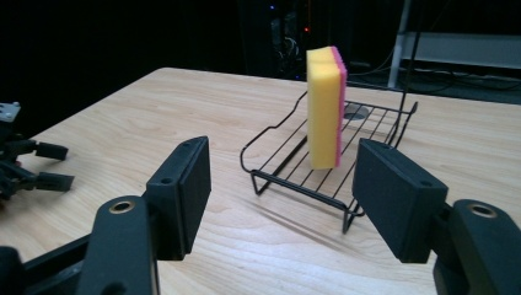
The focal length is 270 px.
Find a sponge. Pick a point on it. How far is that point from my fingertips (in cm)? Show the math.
Where the fingertips would meet: pixel (280, 167), depth ≈ 11.2 cm
Sponge: pixel (326, 68), depth ≈ 23.5 cm
Forward = object depth − fingertip depth = 23.5 − 11.2 = 12.3 cm
Right of the fingertips ≈ 5.0 cm
Down from the fingertips ≈ -7.9 cm
Straight-line distance = √(forward² + right² + down²) = √(12.3² + 5.0² + (-7.9)²) = 15.4 cm
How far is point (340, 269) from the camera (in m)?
0.236
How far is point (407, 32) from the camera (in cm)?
138.8
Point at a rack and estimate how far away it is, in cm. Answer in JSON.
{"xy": [371, 121], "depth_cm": 40.3}
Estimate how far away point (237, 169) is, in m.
0.362
